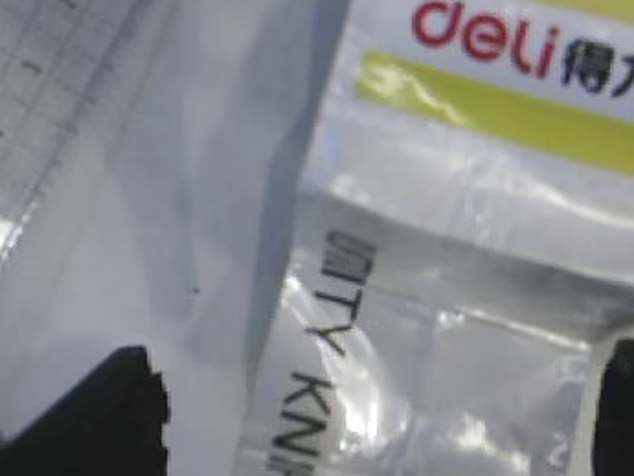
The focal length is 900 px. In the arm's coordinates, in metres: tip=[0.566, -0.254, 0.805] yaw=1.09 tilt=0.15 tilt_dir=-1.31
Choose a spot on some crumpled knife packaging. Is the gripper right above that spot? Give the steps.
Crumpled knife packaging: pixel (497, 234)
Where the gripper would land: (371, 369)
Gap right in the image ≈ 0.014 m
Gap up in the image ≈ 0.032 m
Image right, in the arm's axes = (cos(yaw), sin(yaw)) = (cos(1.09), sin(1.09)) = (0.462, 0.887)
Image up, in the arm's axes = (-sin(yaw), cos(yaw)) = (-0.887, 0.462)
Move = gap right · image right + gap up · image up = 0.014 · (0.462, 0.887) + 0.032 · (-0.887, 0.462) = (-0.022, 0.027) m
Target = tip + move = (0.566, -0.254) + (-0.022, 0.027) = (0.544, -0.227) m
Length of the move = √((-0.022)² + 0.027²) = 0.035 m
Lined up (within 0.02 m)? 0.035 ≥ 0.02, so no
